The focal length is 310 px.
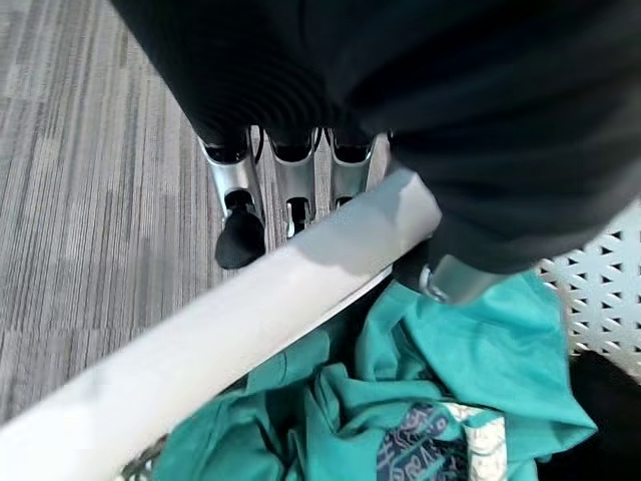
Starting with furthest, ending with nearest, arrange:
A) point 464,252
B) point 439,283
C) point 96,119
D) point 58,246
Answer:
1. point 96,119
2. point 58,246
3. point 439,283
4. point 464,252

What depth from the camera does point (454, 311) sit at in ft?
0.549

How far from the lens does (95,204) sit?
592 mm

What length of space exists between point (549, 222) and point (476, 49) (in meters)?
0.035

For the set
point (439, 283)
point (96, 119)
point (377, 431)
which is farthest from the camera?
point (96, 119)

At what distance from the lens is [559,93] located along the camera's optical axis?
0.043 meters

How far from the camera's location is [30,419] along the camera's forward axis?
81mm

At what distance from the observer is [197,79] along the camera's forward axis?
67mm

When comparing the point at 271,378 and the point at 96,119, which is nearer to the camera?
the point at 271,378

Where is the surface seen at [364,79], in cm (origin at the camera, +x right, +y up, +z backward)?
(0.6, 3.2, -5.5)

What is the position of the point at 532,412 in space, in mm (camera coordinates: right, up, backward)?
(100, -74, -153)

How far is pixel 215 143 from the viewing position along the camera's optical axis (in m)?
0.105

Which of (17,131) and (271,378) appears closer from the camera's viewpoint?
(271,378)

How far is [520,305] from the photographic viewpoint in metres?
0.168

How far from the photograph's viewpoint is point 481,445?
5.81 inches

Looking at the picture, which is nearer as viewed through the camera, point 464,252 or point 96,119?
point 464,252

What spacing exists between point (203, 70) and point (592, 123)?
0.068 metres

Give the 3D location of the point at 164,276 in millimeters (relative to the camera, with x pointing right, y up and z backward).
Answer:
(-312, -30, -608)

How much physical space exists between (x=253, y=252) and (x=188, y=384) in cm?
5.2

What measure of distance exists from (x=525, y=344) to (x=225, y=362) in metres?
0.157

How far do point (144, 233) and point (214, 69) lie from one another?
2.105ft

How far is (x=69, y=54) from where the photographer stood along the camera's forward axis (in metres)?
0.636

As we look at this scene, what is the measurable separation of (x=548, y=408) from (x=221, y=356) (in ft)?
0.520
